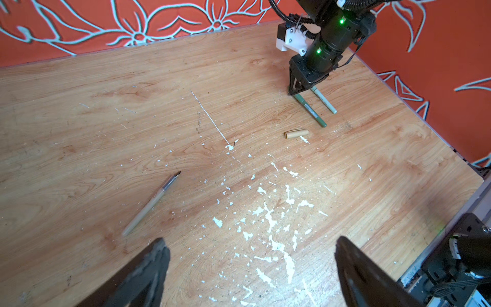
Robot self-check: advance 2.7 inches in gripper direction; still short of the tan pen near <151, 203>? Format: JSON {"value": true}
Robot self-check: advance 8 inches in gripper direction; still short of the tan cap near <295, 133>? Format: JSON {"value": true}
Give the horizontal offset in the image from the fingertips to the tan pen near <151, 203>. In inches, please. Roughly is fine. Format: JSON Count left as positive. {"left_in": 6}
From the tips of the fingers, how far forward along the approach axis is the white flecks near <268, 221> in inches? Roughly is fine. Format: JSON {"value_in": 6}
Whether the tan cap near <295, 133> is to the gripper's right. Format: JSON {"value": true}
